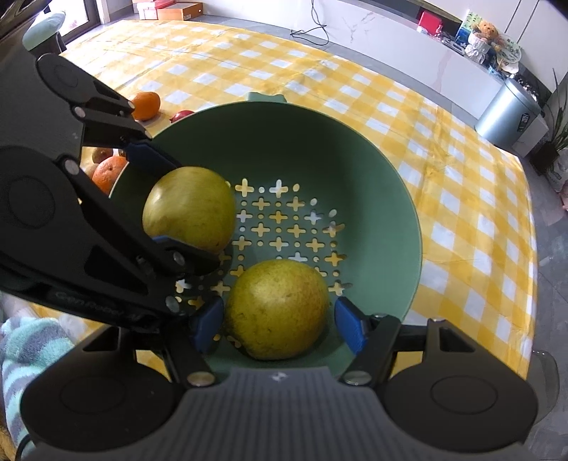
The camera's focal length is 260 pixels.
- is point (317, 420) nearer to camera compared to the pear near (277, 309)
Return JSON.
- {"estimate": true}
- Estimate the distance from the camera to point (83, 121). Use cm. Roughly is fine. Return JSON.
- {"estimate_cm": 9}
- Compute the depth of point (259, 275) in camera coordinates. Use cm. Roughly is fine. Return JSON.
- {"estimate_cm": 14}
